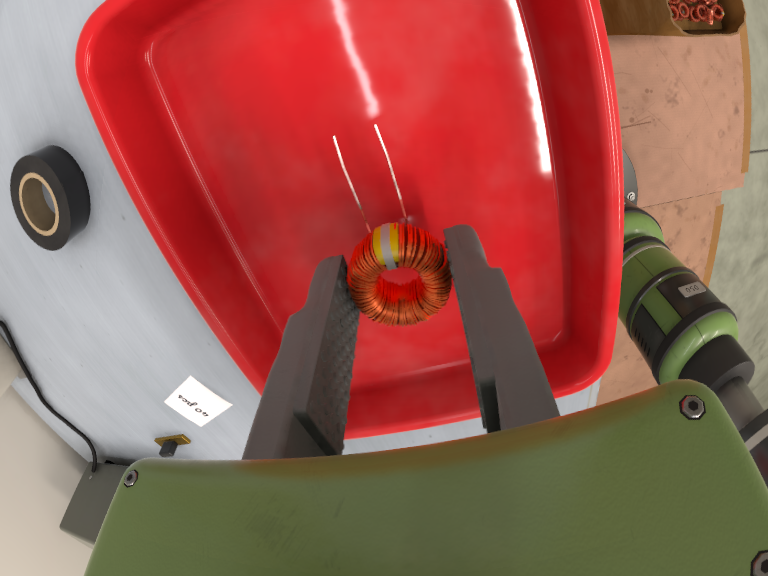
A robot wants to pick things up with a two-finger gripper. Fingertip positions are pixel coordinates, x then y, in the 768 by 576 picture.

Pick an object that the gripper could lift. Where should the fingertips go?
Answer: [[31, 135], [80, 253]]

